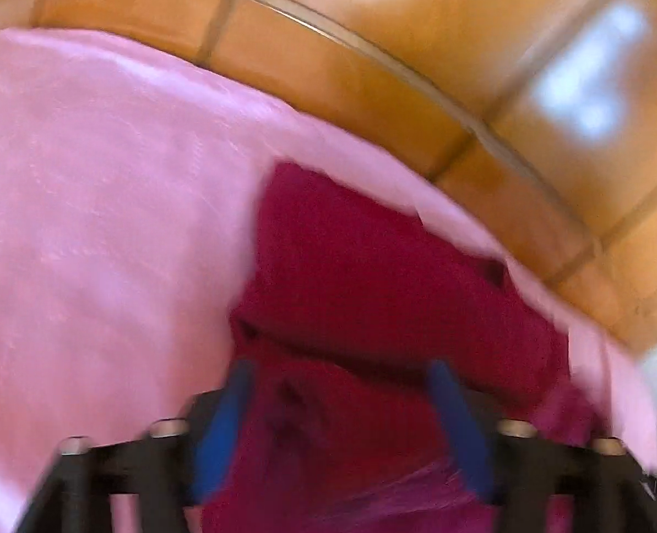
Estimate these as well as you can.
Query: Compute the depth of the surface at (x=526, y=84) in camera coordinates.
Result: about 14.7 inches
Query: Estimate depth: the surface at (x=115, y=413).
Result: about 5.6 inches
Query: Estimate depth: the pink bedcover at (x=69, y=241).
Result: about 7.0 inches
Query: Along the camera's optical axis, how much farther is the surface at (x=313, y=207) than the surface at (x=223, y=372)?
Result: about 3.7 inches
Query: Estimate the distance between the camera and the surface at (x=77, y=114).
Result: about 9.2 inches
